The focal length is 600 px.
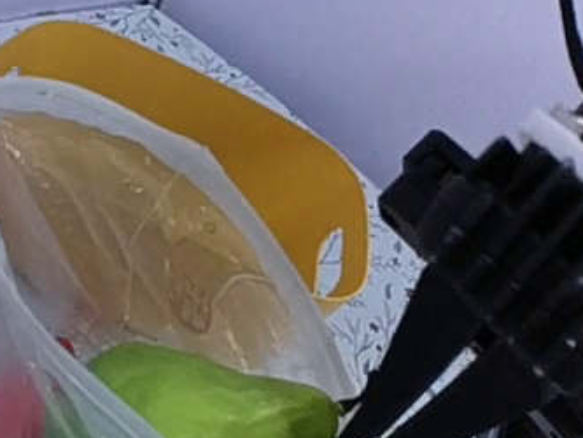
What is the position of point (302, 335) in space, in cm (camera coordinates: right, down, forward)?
(0.4, 4.1, 21.1)

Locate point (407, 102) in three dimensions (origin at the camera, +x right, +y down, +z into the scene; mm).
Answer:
(162, -161, 813)

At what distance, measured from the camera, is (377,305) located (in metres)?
0.610

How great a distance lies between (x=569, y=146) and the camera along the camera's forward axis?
7.6 centimetres

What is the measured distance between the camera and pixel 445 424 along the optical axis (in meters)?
0.146

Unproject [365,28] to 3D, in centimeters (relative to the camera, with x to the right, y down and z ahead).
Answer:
(10.7, -26.2, 80.2)

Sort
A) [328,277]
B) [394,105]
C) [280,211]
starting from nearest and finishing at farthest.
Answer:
[280,211] → [328,277] → [394,105]

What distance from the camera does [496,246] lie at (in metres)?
0.076

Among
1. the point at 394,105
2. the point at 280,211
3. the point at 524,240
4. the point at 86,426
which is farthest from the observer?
the point at 394,105

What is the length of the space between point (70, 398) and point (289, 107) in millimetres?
799

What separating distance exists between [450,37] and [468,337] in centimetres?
68.8

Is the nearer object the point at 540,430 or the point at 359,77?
the point at 540,430

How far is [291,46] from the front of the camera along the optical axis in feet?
2.818

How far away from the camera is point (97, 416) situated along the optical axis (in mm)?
119

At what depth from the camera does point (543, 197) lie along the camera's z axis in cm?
7.5

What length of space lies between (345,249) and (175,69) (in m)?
0.211

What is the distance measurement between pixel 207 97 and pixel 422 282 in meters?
0.398

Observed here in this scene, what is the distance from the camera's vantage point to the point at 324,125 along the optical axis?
2.881 ft

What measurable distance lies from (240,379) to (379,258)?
0.519 metres

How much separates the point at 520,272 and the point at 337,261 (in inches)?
21.81

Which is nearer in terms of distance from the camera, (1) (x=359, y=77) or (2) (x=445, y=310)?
(2) (x=445, y=310)

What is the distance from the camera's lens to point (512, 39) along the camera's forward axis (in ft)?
2.365

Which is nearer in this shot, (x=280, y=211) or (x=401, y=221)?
(x=401, y=221)
